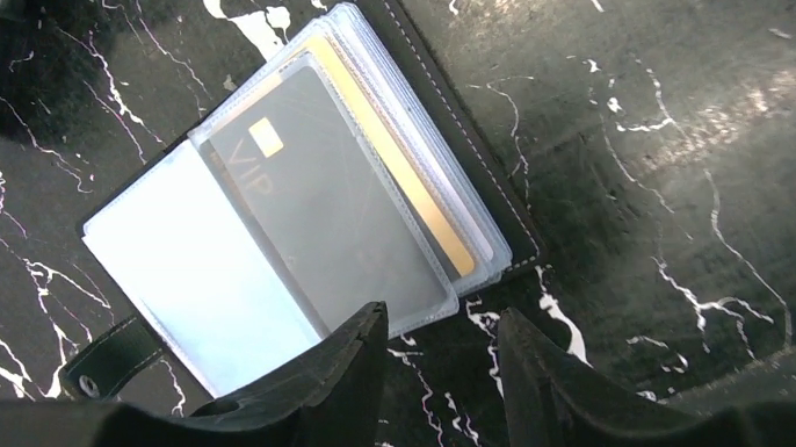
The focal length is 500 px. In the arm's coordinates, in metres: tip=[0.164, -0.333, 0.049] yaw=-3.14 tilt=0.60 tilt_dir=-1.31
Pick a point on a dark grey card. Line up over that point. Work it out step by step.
Dark grey card: at (326, 207)
Going straight down, the gripper lands at: (450, 295)
Offset right in the image ≈ -0.041 m
Offset up in the image ≈ 0.028 m
Image right, in the arm's axes = (cos(yaw), sin(yaw)) = (cos(-3.14), sin(-3.14)) = (-1.000, -0.002)
Image up, in the arm's axes = (-sin(yaw), cos(yaw)) = (0.002, -1.000)
Move = offset right × image right + offset up × image up = -0.041 × (-1.000, -0.002) + 0.028 × (0.002, -1.000) = (0.041, -0.028) m
New position = tip + move = (0.164, -0.333) + (0.041, -0.028) = (0.205, -0.361) m
Distance to move = √(0.041² + (-0.028)²) = 0.050 m
Already lined up (within 0.02 m)? 0.050 ≥ 0.02, so no
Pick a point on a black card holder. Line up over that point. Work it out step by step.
Black card holder: at (492, 196)
Going straight down, the gripper lands at: (450, 295)
Offset right in the image ≈ 0.013 m
Offset up in the image ≈ 0.032 m
Image right, in the arm's axes = (cos(yaw), sin(yaw)) = (cos(-3.14), sin(-3.14)) = (-1.000, -0.002)
Image up, in the arm's axes = (-sin(yaw), cos(yaw)) = (0.002, -1.000)
Move = offset right × image right + offset up × image up = 0.013 × (-1.000, -0.002) + 0.032 × (0.002, -1.000) = (-0.013, -0.032) m
New position = tip + move = (0.164, -0.333) + (-0.013, -0.032) = (0.151, -0.365) m
Distance to move = √((-0.013)² + (-0.032)²) = 0.035 m
Already lined up (within 0.02 m)? 0.035 ≥ 0.02, so no
